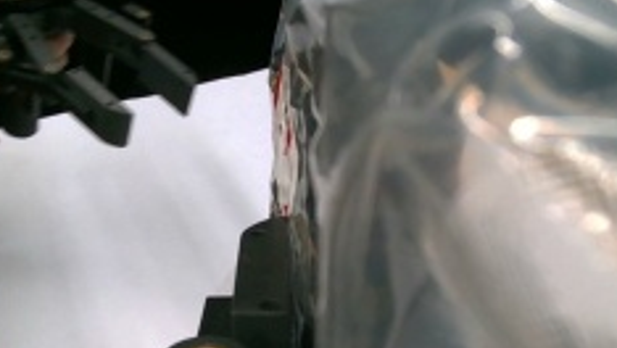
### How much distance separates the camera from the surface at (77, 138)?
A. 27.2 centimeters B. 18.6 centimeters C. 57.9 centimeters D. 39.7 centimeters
C.

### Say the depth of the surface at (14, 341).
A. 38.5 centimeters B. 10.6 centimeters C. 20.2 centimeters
A.

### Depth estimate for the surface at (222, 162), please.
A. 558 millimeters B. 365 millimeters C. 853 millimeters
A.

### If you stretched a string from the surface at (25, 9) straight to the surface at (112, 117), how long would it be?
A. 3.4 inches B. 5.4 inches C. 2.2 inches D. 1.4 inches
A.

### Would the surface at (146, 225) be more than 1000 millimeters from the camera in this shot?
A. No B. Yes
A.

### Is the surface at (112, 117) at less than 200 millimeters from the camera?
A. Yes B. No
B.

